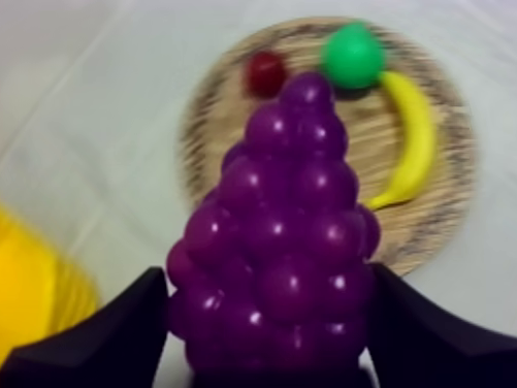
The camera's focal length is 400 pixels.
(1) With x increasing rightward, is the step dx from the image centre to the yellow basket at <5, 294> positive?
(1) yes
(2) no
Solution: 2
(2) If you cut out the banana and the small red fruit at <265, 69> and pasted them in a row keeping their left-to-right order, which would be leftmost, the banana or the small red fruit at <265, 69>?
(1) the small red fruit
(2) the banana
Solution: 1
(3) If the picture loses rows of pixels from its top, does the small red fruit at <265, 69> outlast the banana?
(1) no
(2) yes
Solution: 1
(4) With x increasing rightward in the image, would sorting the list [the small red fruit at <265, 69>, the banana] by descending x leave it unchanged?
(1) yes
(2) no
Solution: 2
